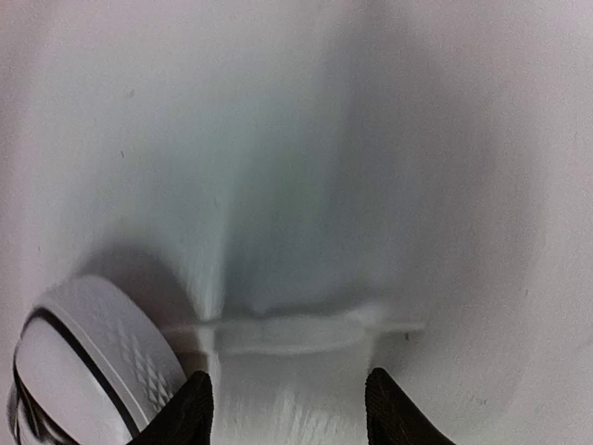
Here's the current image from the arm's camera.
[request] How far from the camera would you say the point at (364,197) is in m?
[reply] Approximately 0.096 m.
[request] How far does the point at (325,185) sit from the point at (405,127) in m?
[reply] That's roughly 0.031 m.
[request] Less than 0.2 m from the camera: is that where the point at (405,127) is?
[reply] Yes
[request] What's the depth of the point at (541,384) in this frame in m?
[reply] The point at (541,384) sits about 0.083 m away.
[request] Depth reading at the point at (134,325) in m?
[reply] 0.088 m, roughly.
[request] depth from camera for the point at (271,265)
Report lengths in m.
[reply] 0.104 m or so.
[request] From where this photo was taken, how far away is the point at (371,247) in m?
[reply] It's roughly 0.096 m from the lens.
